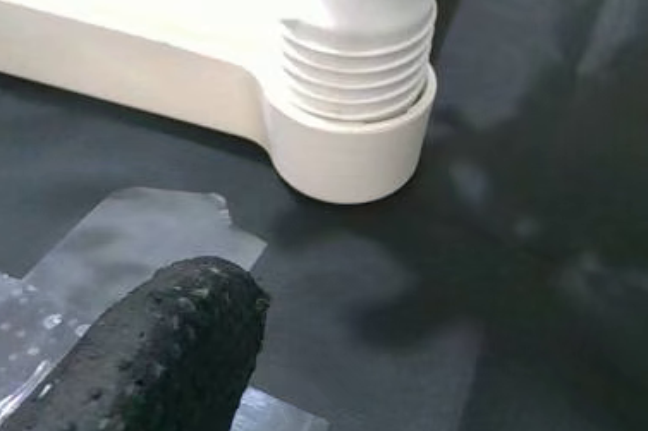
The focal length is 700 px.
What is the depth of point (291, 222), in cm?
22.3
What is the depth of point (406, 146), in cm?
22.3
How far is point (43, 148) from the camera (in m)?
0.230
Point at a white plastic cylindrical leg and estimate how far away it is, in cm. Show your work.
Location: (349, 88)
Opposite edges: (280, 34), (429, 37)
Size in the image = sqrt((429 - 280)**2 + (37 - 34)**2) = 149 px
Actual size ~ 4.3 cm
Depth = focal length * actual size / size in the image = 700 * 4.3 / 149 = 20.2 cm
